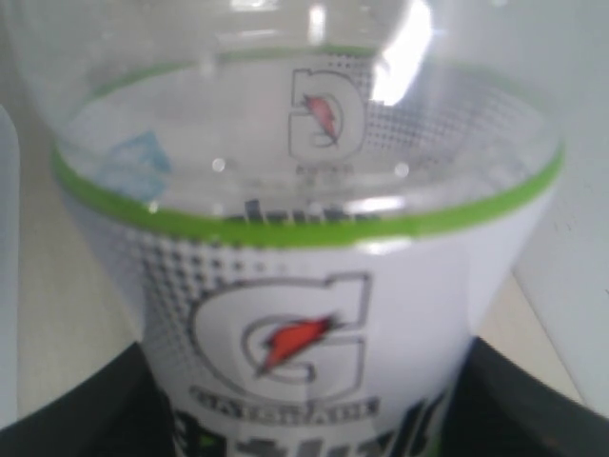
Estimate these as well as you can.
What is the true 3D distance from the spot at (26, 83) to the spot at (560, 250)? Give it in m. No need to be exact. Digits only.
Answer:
0.28
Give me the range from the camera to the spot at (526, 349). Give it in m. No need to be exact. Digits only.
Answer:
0.28
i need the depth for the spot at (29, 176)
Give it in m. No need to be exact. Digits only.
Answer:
0.19
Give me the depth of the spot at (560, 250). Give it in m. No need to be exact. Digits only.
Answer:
0.27
